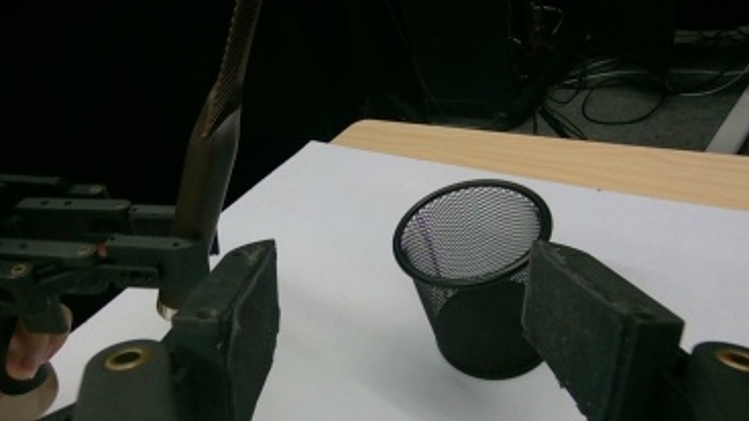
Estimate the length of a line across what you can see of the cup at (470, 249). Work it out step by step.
Real size: about 12.5 cm
Opposite edges: (461, 371), (476, 180)
Size in pixels = sqrt((476 - 461)^2 + (371 - 180)^2) = 192 px
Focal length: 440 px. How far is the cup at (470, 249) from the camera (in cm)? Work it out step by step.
Distance = focal length * real size / size in pixels = 440 * 12.5 / 192 = 28.6 cm
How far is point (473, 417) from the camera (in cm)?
27.2
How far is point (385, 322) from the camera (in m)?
0.352
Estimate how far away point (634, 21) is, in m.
1.484
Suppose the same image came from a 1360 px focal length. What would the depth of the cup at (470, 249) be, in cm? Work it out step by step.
Distance = focal length * real size / size in pixels = 1360 * 12.5 / 192 = 88.5 cm
